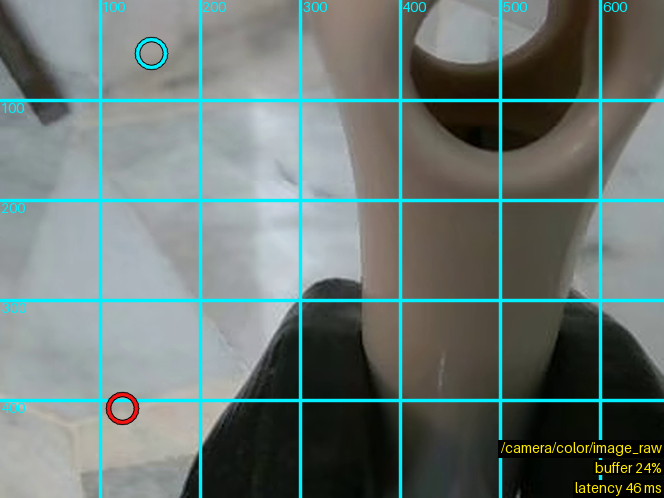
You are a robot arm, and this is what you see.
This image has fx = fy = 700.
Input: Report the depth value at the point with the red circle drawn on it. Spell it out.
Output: seventy-three centimetres
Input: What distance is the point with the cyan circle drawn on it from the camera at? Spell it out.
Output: seventy-four centimetres
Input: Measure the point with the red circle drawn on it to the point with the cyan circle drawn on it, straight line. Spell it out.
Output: thirty-seven centimetres
